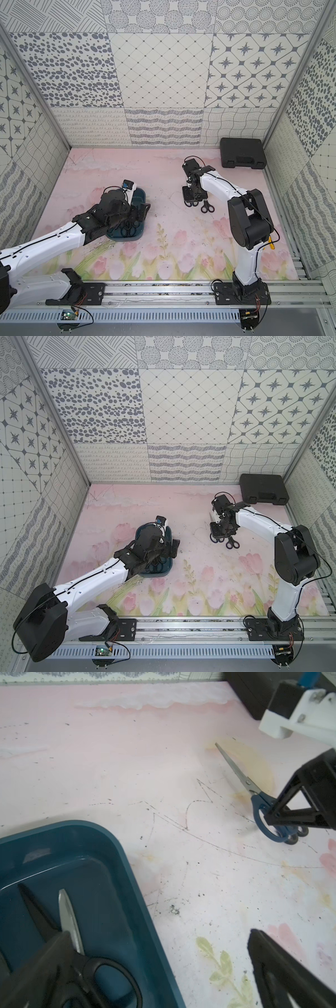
The lateral shift required before the jaws line up with the teal storage box located at (80, 825) is 0.080 meters left.
I need to move sideways to line up with the blue-handled scissors located at (262, 814), and the move is 0.152 meters right.
Measured from the camera, the blue-handled scissors located at (262, 814) is 0.280 meters away.
Projected onto the approach axis, the distance from the fingertips to the teal storage box located at (80, 825) comes to 0.111 meters.
